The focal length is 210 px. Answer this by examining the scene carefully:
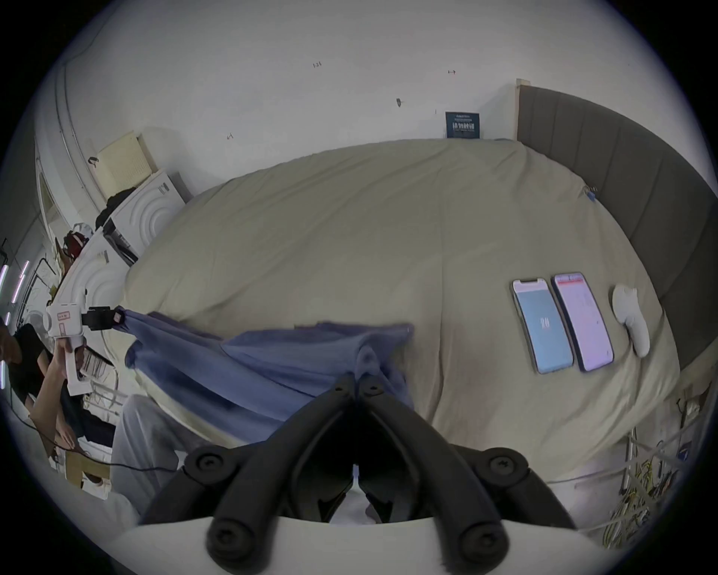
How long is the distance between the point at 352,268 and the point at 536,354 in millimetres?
306

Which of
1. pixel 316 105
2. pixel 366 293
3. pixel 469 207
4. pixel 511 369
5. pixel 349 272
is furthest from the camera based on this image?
pixel 316 105

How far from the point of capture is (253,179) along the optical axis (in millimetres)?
888

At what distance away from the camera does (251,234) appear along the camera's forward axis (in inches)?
19.77

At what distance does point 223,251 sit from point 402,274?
470 mm

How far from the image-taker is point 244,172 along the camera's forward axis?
112.8 centimetres

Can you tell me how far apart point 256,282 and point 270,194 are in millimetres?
421

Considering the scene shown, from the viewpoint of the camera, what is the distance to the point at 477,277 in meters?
0.293

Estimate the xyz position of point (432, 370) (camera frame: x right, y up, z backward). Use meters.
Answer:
(0.087, -0.098, -0.231)

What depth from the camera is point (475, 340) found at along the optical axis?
0.239 metres

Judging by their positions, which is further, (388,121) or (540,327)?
(388,121)

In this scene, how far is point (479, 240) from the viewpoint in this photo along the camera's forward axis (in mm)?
333

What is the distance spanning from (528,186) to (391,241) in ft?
1.373

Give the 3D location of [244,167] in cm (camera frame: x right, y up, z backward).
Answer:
(-74.0, 77.2, -110.1)

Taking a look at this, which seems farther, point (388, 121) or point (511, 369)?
point (388, 121)

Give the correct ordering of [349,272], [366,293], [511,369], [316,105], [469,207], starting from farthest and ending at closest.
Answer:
[316,105] → [469,207] → [349,272] → [366,293] → [511,369]

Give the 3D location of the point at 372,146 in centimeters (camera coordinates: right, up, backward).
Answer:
(5.9, 61.8, -80.0)

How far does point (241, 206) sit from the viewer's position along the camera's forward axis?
2.175ft

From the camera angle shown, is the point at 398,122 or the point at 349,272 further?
the point at 398,122

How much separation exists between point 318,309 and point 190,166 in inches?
66.09

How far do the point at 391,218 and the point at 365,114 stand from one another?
827mm

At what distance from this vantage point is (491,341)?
0.763 feet

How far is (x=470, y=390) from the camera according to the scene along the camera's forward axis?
0.205 metres
